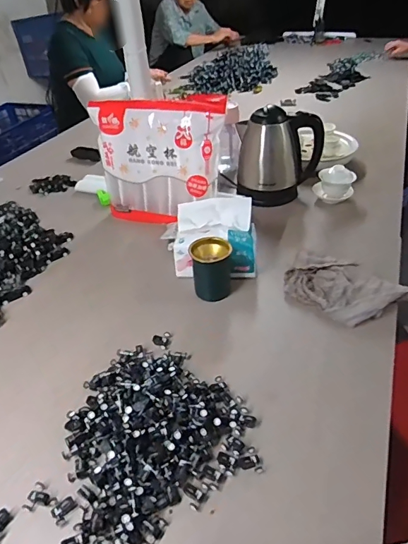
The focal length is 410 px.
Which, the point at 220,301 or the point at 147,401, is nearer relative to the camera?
the point at 147,401

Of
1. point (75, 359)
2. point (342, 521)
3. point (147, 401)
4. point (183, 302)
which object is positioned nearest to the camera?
point (342, 521)

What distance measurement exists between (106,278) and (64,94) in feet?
4.201

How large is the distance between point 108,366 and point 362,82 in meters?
1.734

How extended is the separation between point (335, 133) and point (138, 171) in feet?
2.016

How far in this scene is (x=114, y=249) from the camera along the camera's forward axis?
0.933 m

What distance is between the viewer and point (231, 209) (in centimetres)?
82.5

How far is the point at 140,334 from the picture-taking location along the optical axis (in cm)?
71.3

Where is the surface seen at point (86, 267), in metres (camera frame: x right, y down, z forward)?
(-0.254, -0.011, 0.895)

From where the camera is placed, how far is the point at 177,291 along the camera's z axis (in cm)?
79.4

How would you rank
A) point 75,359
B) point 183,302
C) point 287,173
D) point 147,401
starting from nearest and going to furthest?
point 147,401 → point 75,359 → point 183,302 → point 287,173

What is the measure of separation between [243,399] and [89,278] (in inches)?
16.99

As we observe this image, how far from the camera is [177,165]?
90.5 cm

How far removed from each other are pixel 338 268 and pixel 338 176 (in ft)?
1.150

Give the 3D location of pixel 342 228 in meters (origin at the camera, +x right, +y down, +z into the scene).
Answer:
(0.315, -0.098, 0.934)

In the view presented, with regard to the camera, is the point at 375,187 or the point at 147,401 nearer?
the point at 147,401

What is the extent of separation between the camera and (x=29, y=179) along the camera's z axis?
4.142ft

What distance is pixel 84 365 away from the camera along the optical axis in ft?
2.204

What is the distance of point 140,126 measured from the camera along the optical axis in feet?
2.937

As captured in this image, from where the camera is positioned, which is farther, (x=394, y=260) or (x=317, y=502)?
(x=394, y=260)

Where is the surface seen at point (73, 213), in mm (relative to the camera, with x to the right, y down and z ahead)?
(-334, -150, 1056)

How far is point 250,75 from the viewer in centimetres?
196.6

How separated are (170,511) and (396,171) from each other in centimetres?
99.2
